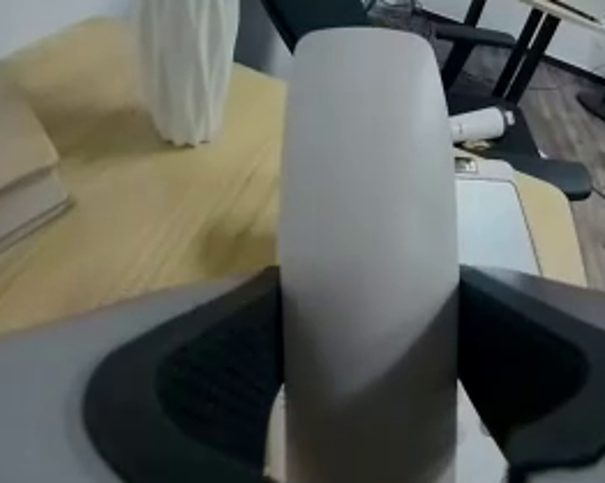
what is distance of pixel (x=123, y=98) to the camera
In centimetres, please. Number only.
30.6

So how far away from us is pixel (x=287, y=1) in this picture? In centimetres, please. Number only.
43.9

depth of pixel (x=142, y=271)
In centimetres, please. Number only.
23.3

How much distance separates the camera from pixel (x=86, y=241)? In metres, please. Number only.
0.235

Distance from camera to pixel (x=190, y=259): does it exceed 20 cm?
yes

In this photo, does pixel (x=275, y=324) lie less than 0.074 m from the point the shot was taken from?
no

